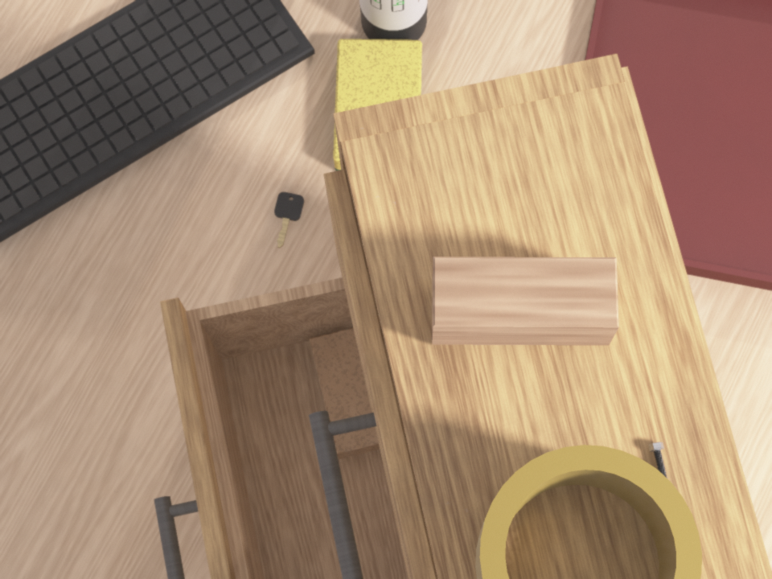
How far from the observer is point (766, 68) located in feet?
4.32

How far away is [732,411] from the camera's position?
4.054 ft

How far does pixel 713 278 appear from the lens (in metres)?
1.26

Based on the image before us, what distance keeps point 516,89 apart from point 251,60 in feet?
1.92

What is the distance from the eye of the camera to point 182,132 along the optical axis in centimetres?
130.7

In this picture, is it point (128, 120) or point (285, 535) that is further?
point (128, 120)

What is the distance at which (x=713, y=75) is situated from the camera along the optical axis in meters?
1.31

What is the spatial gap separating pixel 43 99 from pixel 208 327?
1.390 feet

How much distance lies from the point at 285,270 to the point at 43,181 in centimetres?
22.5

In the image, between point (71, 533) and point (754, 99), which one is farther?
point (754, 99)

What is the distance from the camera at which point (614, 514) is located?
70.7 centimetres

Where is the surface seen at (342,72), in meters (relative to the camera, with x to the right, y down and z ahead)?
(-0.038, -0.190, 1.290)

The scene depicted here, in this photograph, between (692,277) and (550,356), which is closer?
(550,356)

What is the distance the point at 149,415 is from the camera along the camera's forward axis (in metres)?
1.24

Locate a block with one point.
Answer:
[524,301]

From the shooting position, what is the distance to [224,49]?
1314 millimetres

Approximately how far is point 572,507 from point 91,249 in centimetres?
68.6

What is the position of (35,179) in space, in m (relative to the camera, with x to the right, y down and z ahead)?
(-0.306, -0.096, 1.287)
